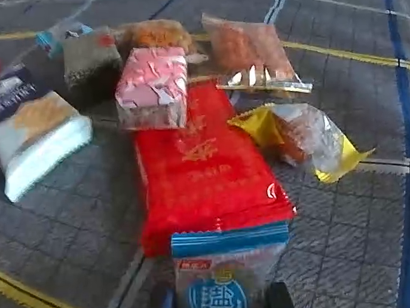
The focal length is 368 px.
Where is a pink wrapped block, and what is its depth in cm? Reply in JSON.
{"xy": [151, 87], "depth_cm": 16.3}
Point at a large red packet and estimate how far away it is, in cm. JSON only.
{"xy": [202, 164], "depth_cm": 15.6}
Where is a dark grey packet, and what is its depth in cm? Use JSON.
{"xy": [88, 60], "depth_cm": 20.5}
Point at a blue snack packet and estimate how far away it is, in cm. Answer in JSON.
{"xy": [223, 296], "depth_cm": 11.1}
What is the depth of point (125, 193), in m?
0.167
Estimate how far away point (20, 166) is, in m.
0.166
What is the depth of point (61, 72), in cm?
24.7
